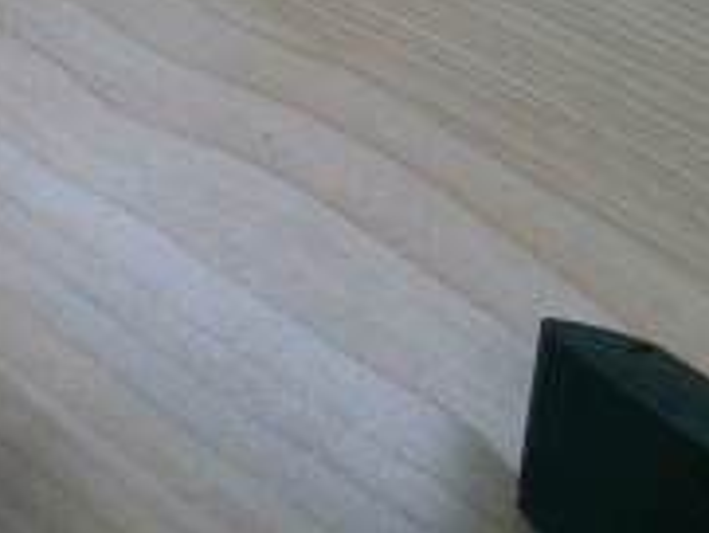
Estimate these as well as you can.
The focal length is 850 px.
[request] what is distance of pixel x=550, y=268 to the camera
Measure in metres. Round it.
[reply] 0.13 metres
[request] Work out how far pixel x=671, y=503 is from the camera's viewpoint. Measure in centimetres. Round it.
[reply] 7 centimetres
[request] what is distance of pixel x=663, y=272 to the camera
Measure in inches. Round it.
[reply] 5 inches
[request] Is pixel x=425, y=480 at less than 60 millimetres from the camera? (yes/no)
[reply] No
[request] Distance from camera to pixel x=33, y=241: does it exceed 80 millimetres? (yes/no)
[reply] Yes
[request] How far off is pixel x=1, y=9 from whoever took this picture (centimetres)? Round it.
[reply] 14 centimetres
